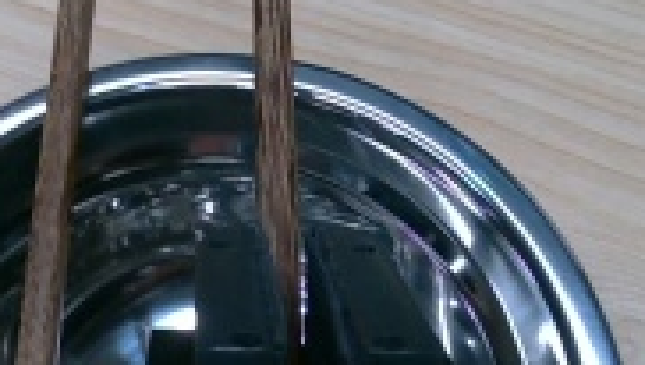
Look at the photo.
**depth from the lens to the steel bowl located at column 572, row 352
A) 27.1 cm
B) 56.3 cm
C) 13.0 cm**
C

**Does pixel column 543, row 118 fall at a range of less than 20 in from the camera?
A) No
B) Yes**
B

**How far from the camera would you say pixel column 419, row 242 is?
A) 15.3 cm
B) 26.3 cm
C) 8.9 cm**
A

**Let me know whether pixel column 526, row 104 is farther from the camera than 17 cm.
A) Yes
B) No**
A

